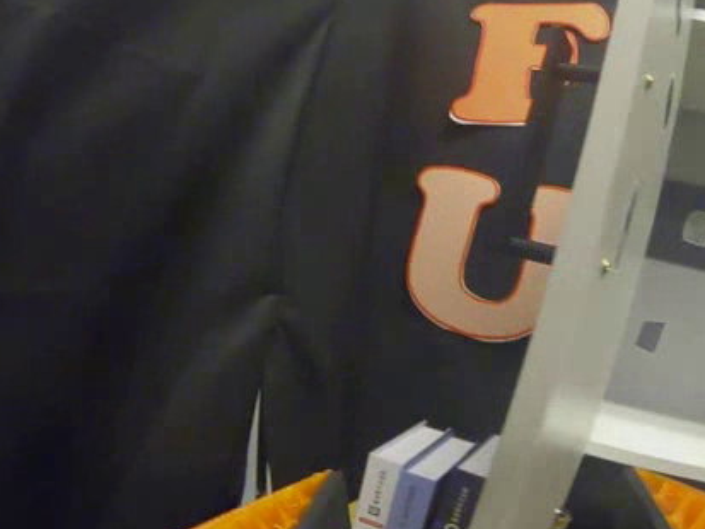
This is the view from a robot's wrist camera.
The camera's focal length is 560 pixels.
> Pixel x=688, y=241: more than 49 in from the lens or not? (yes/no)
No
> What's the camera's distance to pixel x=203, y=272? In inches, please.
34.5 in
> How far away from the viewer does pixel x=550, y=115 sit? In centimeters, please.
86.5 cm
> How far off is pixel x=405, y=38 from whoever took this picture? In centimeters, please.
104.2 cm
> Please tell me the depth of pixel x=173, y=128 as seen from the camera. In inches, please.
29.6 in
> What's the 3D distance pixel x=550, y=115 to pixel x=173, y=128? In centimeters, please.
62.2 cm
